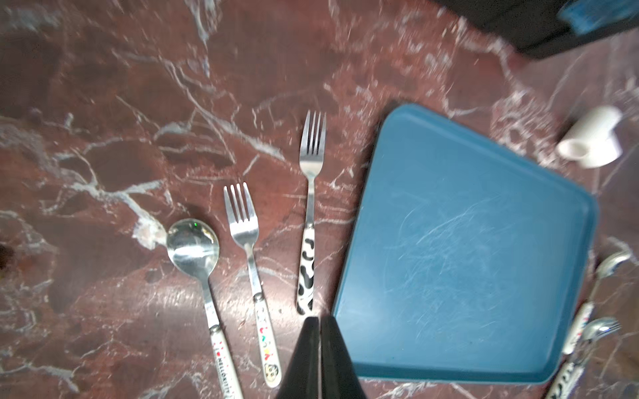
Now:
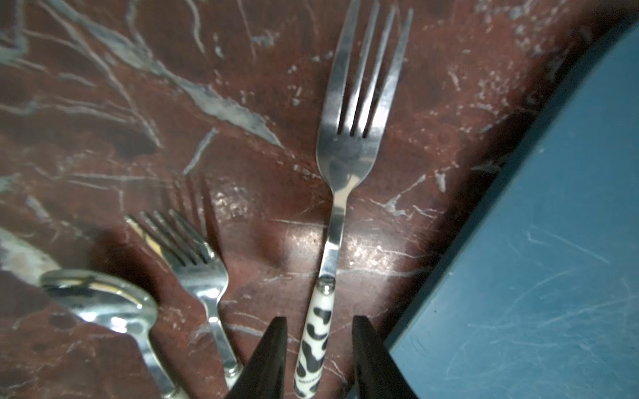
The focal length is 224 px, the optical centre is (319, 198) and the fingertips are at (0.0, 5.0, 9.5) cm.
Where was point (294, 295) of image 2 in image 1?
[292, 241]
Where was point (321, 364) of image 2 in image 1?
[312, 283]
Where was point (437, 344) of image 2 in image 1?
[373, 265]
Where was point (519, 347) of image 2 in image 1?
[413, 260]
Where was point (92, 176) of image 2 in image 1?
[200, 178]
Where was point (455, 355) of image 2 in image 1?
[384, 271]
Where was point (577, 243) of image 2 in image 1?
[412, 194]
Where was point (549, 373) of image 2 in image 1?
[437, 279]
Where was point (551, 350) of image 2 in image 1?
[430, 260]
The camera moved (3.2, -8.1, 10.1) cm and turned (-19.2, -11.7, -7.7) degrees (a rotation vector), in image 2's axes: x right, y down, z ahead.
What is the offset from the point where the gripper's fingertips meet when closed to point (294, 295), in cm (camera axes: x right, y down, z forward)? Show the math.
Match in image 1: (292, 241)
Lens distortion: small
Corrected for the turn = (292, 241) rotated by (19.2, 11.7, 7.7) degrees = (338, 164)
Parallax in y = 164 − 295 = -131 px
Pixels from centre = 164 − 198 = -34 px
Depth = (focal length × move down − pixels from centre × move ahead) ÷ parallax = (224 × (-8.1) − (-34) × 10.1) ÷ (-131) = (-1814.4 − (-343.4)) ÷ (-131) = -1471 ÷ (-131) = 11.2 cm
Right of the camera ≈ -1.3 cm
Down from the camera ≈ 4.6 cm
From the fingertips = (right, down, depth) − fingertips = (-1.3, 4.6, 11.2) − (0.0, 5.0, 9.5) = (-1.3, -0.4, 1.7) cm
Would closing now pinch that exact spot? no
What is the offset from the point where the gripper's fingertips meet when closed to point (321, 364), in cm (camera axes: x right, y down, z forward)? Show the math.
Match in image 1: (312, 283)
Lens distortion: small
Corrected for the turn = (312, 283) rotated by (19.2, 11.7, 7.7) degrees = (351, 206)
Parallax in y = 206 − 364 = -158 px
Pixels from centre = 206 − 198 = 8 px
Depth = (focal length × move down − pixels from centre × move ahead) ÷ parallax = (224 × (-8.1) − 8 × 10.1) ÷ (-158) = (-1814.4 − 80.8) ÷ (-158) = -1895.2 ÷ (-158) = 12.0 cm
Right of the camera ≈ 0.1 cm
Down from the camera ≈ 8.4 cm
From the fingertips = (right, down, depth) − fingertips = (0.1, 8.4, 12.0) − (0.0, 5.0, 9.5) = (0.1, 3.4, 2.5) cm
Would closing now pinch that exact spot? no
